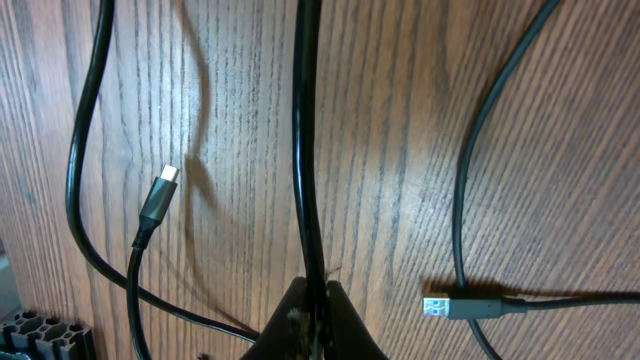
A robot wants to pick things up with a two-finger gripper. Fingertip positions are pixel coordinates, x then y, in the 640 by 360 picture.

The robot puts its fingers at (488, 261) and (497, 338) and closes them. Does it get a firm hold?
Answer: Yes

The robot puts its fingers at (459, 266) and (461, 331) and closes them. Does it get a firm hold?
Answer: Yes

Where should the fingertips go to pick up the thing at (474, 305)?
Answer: [[469, 326], [478, 275]]

